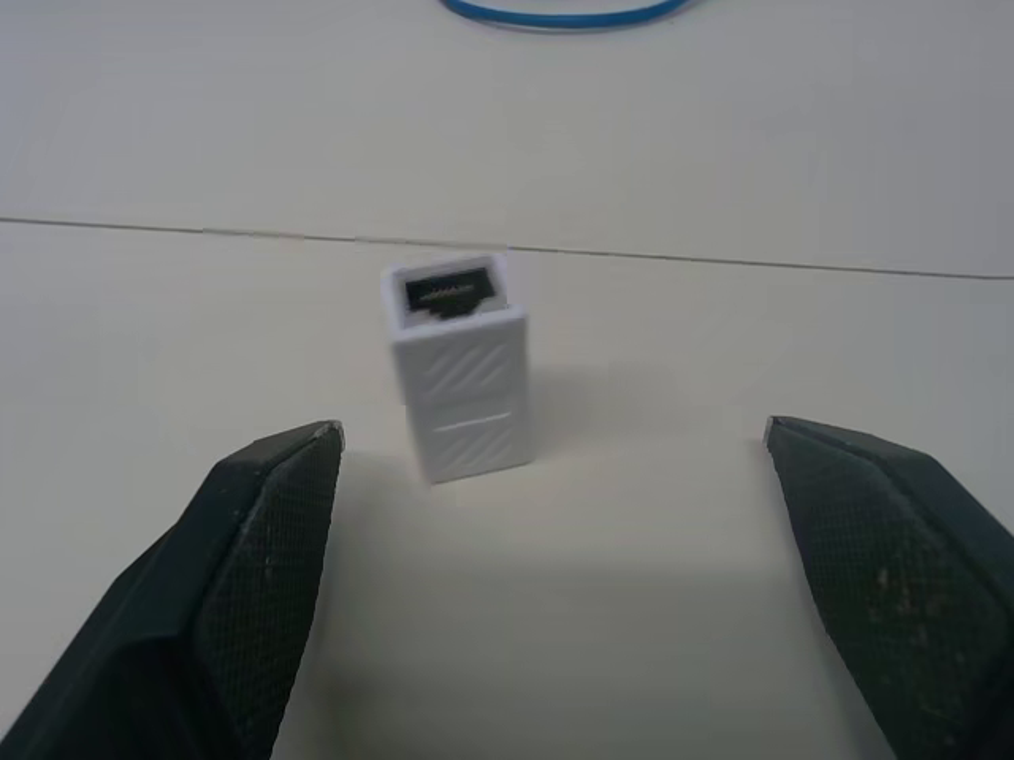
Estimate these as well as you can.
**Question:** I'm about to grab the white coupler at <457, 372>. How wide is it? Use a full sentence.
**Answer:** The width across the white coupler at <457, 372> works out to 20 mm.

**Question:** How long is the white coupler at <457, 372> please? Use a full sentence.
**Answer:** The physical length of the white coupler at <457, 372> comes to roughly 39 mm.

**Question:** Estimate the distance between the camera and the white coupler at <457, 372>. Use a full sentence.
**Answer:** The distance from the camera to the white coupler at <457, 372> is 97 mm.

